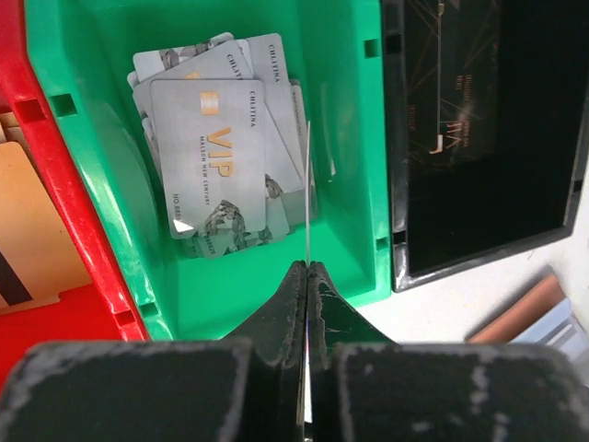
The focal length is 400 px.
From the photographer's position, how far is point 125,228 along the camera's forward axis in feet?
0.52

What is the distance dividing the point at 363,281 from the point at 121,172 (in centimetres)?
12.6

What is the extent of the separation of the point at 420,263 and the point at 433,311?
15.1 centimetres

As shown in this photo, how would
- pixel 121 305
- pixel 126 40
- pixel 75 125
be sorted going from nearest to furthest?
pixel 75 125 < pixel 121 305 < pixel 126 40

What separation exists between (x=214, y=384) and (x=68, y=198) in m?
0.14

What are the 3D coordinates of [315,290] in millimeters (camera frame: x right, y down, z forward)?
(6, 19, 110)

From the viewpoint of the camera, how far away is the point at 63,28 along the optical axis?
13.7 cm

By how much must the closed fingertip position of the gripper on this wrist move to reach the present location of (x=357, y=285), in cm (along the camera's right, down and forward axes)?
(2.8, 1.6, 5.7)

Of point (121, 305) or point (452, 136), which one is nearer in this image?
point (121, 305)

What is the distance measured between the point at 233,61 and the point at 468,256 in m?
0.16

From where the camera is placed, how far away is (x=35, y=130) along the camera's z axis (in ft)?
0.44

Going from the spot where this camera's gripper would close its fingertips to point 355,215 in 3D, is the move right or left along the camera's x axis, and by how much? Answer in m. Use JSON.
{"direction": "right", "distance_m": 0.026}

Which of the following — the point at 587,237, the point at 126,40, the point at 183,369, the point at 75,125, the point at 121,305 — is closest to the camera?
the point at 183,369

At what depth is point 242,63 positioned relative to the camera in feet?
0.64

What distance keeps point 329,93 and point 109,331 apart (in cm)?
16.8

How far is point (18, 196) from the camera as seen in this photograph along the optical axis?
204mm

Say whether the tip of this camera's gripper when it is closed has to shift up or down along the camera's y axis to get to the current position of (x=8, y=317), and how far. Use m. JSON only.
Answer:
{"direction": "down", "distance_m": 0.036}

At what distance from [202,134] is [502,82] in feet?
0.59

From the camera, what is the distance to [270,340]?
76mm

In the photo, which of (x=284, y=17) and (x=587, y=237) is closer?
(x=284, y=17)

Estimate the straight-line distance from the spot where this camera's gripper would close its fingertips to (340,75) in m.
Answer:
0.09

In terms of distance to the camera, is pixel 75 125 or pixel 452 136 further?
pixel 452 136

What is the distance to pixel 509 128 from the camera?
9.37 inches

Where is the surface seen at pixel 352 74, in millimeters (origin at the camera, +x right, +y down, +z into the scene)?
(24, -60, 162)

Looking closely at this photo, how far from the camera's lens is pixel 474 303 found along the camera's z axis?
34.8 centimetres

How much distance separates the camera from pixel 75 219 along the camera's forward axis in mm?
151

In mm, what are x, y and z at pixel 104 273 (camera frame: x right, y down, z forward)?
(-77, 22, 163)
